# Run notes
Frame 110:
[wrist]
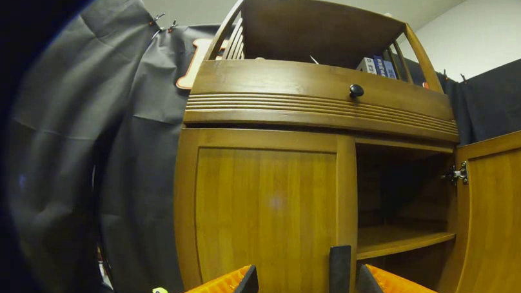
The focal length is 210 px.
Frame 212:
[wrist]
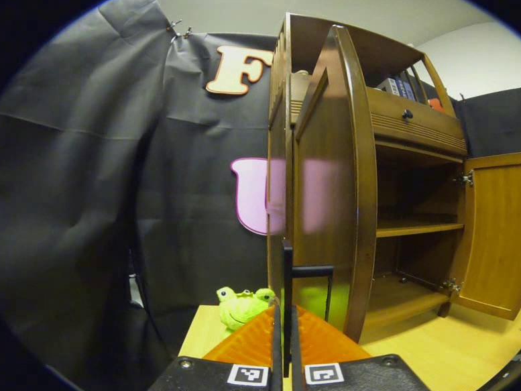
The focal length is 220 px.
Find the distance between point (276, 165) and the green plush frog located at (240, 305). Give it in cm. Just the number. 36.9
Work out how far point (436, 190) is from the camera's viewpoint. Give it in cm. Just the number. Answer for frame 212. 54.5
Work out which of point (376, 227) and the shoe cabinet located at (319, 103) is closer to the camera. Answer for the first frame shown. shoe cabinet located at (319, 103)
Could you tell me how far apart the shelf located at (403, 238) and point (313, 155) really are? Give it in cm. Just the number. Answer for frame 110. 28.9
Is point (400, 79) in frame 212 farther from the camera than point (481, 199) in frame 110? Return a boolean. True
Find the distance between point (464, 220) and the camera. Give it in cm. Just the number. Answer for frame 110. 22.8
